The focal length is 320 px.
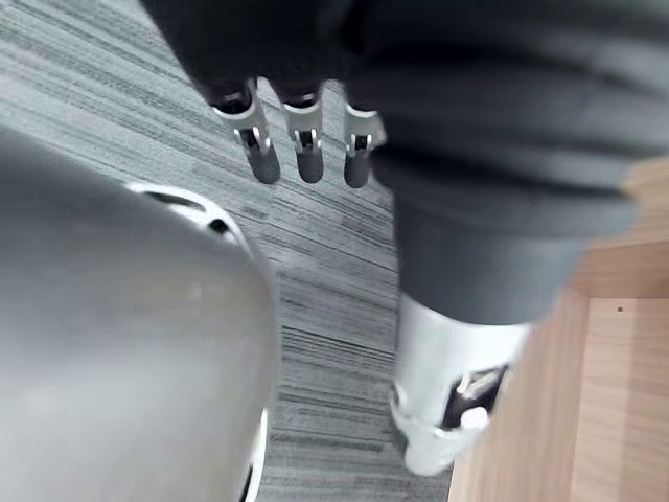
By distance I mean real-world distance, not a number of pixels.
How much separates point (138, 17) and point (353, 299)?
2.138ft

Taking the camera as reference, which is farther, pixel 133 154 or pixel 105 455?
pixel 133 154

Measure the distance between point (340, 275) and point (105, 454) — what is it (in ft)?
1.952

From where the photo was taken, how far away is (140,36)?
0.554 metres

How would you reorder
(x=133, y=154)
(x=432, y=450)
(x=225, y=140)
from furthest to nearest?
(x=225, y=140), (x=133, y=154), (x=432, y=450)

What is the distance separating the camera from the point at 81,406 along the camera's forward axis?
7.1 cm

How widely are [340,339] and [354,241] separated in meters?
0.212

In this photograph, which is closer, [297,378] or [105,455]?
[105,455]

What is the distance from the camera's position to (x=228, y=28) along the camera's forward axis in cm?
6.9

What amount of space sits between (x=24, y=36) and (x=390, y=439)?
3.131ft

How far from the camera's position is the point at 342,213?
69.1 cm

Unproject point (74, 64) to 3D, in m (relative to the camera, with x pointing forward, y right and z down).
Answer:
(0.500, -0.428, -0.312)

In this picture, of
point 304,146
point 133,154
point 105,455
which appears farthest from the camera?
point 133,154

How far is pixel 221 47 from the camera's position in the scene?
7.3cm

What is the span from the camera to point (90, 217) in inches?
3.95

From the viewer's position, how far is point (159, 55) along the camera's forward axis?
1.848 feet

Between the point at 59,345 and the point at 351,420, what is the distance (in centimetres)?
64.4

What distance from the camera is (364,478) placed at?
627mm

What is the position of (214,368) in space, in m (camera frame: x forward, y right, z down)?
(0.110, -0.045, 0.038)

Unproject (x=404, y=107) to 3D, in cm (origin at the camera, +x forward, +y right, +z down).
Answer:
(4.6, 0.9, -2.2)

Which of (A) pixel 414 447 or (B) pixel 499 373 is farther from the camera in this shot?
(A) pixel 414 447

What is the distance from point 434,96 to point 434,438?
90 mm

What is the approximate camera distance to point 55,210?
0.301ft
